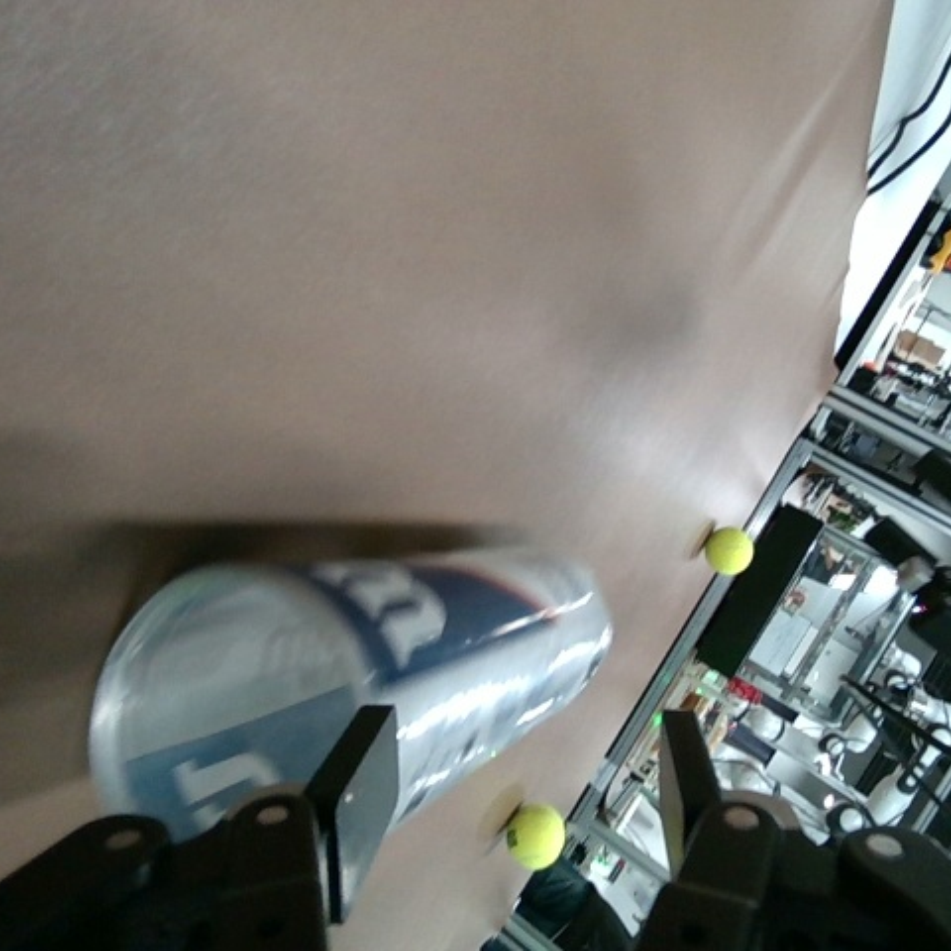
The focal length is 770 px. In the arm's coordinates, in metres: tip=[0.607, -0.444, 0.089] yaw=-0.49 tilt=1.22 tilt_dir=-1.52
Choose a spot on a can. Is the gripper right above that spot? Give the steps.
Can: pixel (238, 674)
Spot straight below the gripper: (388, 672)
Error right in the image ~ -0.020 m
Error up in the image ~ 0.008 m
Image right, in the arm's axes = (cos(yaw), sin(yaw)) = (cos(-0.49), sin(-0.49)) = (0.882, -0.471)
Image up, in the arm's axes = (-sin(yaw), cos(yaw)) = (0.471, 0.882)
Move = error right * image right + error up * image up = -0.020 * (0.882, -0.471) + 0.008 * (0.471, 0.882) = (-0.014, 0.016) m
New position = tip + move = (0.607, -0.444) + (-0.014, 0.016) = (0.593, -0.428) m
Length of the move = sqrt((-0.014)**2 + 0.016**2) = 0.021 m
Lined up (within 0.02 m)? 0.021 >= 0.02, so no
